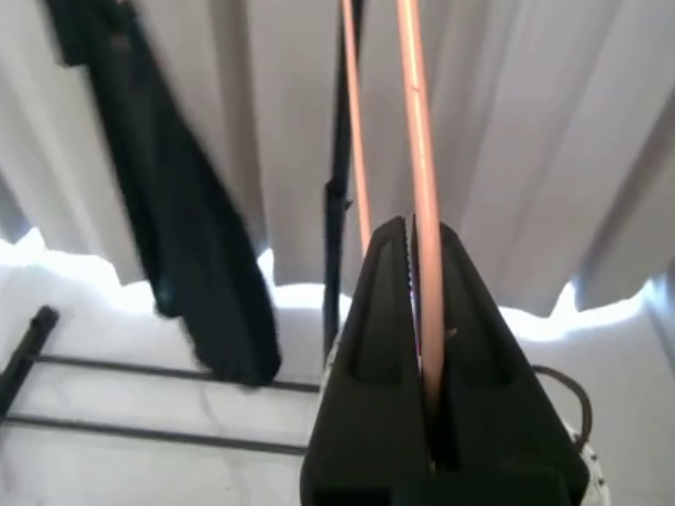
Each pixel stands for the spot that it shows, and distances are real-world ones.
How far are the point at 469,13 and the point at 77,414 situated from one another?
3.697 ft

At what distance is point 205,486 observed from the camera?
1.071 metres

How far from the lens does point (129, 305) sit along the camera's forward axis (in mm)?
1270

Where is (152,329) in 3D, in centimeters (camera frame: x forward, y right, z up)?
(125.0, -44.7, -18.8)

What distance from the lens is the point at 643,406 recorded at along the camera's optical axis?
122.6 cm

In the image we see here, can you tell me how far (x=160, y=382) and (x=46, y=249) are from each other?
46.8 cm

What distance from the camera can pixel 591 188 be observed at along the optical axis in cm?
99.5

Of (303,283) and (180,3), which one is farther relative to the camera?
(303,283)

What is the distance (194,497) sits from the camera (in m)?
1.059

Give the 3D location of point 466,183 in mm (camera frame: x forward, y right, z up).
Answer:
(1001, 265, 141)

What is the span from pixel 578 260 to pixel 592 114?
0.439 metres

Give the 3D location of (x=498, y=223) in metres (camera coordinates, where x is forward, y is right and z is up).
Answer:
(1.080, 0.359, 0.065)

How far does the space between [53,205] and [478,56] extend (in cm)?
97.8

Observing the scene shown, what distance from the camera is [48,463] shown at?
105.8cm

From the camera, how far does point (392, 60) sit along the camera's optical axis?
0.779 m

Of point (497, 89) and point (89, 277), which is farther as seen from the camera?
point (89, 277)

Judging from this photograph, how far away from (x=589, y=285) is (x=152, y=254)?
1.077m

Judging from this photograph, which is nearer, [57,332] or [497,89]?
[497,89]

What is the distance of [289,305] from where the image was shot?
130.0cm

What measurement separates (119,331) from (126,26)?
35.32 inches

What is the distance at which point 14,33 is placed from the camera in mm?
839
